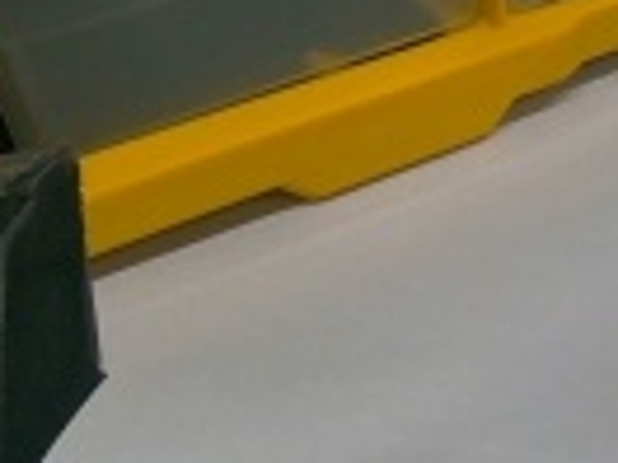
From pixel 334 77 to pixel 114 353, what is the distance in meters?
0.08

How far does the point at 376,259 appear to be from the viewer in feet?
0.74

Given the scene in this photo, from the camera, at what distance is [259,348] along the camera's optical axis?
211 millimetres

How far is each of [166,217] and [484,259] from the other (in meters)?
0.07

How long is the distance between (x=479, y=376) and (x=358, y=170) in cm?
6.9

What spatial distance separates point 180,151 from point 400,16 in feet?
0.20

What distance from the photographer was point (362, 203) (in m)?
0.24

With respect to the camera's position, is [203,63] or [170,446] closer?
[170,446]

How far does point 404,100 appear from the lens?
9.42 inches

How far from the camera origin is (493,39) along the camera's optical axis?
249 millimetres

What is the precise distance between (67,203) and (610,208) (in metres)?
0.16

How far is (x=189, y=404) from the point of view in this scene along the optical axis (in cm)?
20.2

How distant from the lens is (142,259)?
239mm

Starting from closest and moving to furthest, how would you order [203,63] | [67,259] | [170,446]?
[67,259]
[170,446]
[203,63]

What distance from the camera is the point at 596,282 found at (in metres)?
0.21

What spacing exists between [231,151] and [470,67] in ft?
0.20

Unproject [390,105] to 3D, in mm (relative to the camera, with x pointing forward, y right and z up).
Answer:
(238, 20, 30)

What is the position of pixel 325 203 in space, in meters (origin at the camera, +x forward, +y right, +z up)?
(0.246, 0.005, 0.007)

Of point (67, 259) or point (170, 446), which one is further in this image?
point (170, 446)

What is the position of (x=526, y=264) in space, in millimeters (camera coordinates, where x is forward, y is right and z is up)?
(218, 47, -7)

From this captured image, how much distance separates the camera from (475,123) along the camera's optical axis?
25.3 cm

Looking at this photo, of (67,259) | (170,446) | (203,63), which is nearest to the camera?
(67,259)
